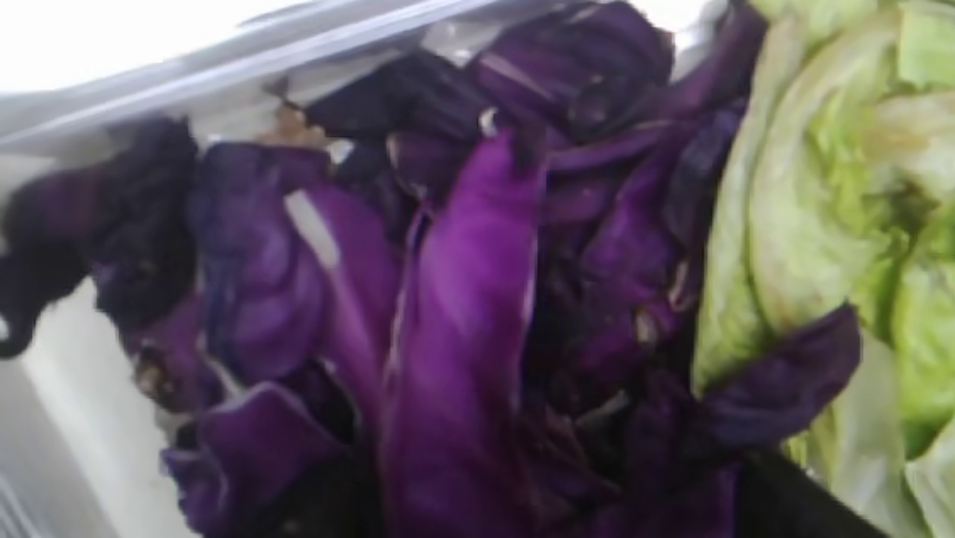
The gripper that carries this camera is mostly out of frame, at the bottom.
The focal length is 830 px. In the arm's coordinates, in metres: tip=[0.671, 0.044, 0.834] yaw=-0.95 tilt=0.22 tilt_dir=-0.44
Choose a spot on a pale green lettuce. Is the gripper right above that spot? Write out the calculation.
Pale green lettuce: pixel (884, 243)
Going straight down, the gripper lands at: (547, 505)
Offset right in the picture ~ 0.059 m
Offset up in the picture ~ 0.035 m
Picture right, in the arm's axes = (cos(yaw), sin(yaw)) = (cos(-0.95), sin(-0.95)) = (0.582, -0.813)
Picture up, in the arm's axes = (-sin(yaw), cos(yaw)) = (0.813, 0.582)
Move = offset right * picture right + offset up * picture up = 0.059 * (0.582, -0.813) + 0.035 * (0.813, 0.582) = (0.063, -0.028) m
New position = tip + move = (0.671, 0.044) + (0.063, -0.028) = (0.734, 0.016) m
Distance to move = sqrt(0.063**2 + (-0.028)**2) = 0.069 m
Lined up (within 0.02 m)? 0.069 >= 0.02, so no
